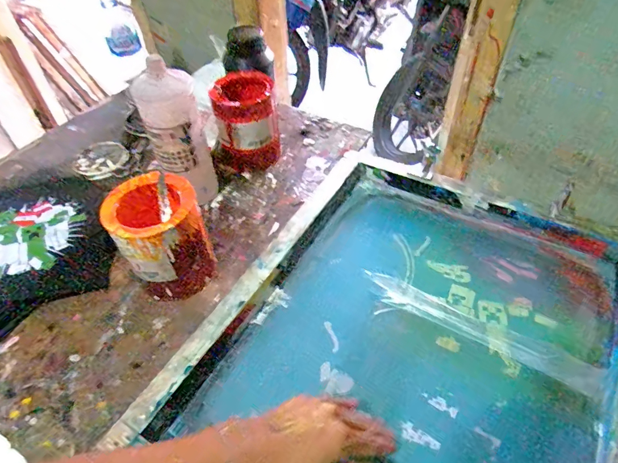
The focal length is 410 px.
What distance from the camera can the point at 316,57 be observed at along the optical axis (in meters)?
1.798

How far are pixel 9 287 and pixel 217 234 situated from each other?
0.945 feet

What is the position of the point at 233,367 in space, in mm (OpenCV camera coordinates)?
(-91, 164, 494)

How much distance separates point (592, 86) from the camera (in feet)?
1.906

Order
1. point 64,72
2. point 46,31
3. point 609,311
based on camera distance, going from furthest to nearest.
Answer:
point 64,72 > point 46,31 > point 609,311

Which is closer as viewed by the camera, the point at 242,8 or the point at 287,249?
the point at 287,249

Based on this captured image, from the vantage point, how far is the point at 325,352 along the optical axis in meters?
0.501

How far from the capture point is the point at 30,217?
0.622 meters

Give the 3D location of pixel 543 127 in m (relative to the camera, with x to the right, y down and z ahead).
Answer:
(0.369, -0.163, 0.651)

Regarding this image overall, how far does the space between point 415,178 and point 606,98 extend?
0.278 m

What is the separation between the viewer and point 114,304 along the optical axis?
561 mm

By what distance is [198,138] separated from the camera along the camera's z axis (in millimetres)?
609

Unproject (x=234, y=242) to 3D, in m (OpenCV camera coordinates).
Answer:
(-0.115, 0.017, 0.626)

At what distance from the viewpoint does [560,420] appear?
0.433 metres

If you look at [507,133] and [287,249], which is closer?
[287,249]

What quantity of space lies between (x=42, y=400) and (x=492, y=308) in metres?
0.561

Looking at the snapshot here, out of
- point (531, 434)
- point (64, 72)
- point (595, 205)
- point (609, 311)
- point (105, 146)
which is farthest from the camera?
point (64, 72)

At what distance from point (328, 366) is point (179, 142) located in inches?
14.59

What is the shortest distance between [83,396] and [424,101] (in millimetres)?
1511

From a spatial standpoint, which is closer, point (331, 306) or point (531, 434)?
point (531, 434)

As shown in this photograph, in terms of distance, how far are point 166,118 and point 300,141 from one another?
11.60 inches

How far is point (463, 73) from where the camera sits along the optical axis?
675 mm

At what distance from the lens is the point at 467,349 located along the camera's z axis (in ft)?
1.622
